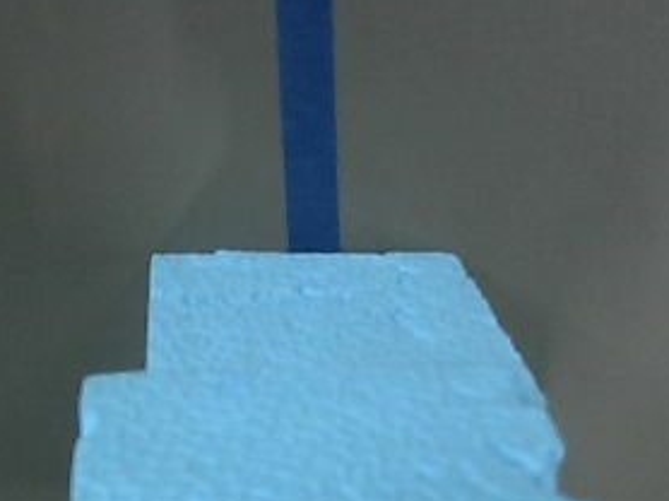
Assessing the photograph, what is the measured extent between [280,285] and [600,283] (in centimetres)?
6.9

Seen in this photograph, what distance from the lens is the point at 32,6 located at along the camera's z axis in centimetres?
19.1

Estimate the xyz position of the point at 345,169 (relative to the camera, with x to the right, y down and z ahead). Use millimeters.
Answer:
(2, -15, 211)

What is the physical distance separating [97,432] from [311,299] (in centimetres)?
5.4

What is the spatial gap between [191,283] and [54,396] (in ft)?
0.146

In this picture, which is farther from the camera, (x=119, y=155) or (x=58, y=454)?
(x=58, y=454)

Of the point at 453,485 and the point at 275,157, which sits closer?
the point at 453,485

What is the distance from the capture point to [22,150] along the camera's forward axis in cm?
20.0

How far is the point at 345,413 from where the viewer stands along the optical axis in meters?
0.162

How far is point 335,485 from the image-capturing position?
0.145m

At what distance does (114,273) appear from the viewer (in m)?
0.212

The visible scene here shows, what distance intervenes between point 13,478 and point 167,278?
62mm

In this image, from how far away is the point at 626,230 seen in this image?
0.740 ft

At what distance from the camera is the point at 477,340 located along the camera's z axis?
18.6 cm

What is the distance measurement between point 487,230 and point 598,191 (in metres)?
0.022

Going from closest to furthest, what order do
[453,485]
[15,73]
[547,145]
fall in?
[453,485] < [15,73] < [547,145]

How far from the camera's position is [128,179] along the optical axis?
0.674ft

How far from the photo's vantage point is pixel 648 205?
224 mm

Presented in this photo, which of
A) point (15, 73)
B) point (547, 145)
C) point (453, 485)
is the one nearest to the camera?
point (453, 485)

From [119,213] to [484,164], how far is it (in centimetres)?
6.9

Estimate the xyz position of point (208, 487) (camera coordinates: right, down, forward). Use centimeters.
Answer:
(-1.6, 3.1, 14.3)

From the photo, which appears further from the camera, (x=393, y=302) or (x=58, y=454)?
(x=58, y=454)

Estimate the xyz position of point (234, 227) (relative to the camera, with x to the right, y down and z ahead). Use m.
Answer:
(-0.019, -0.004, 0.213)
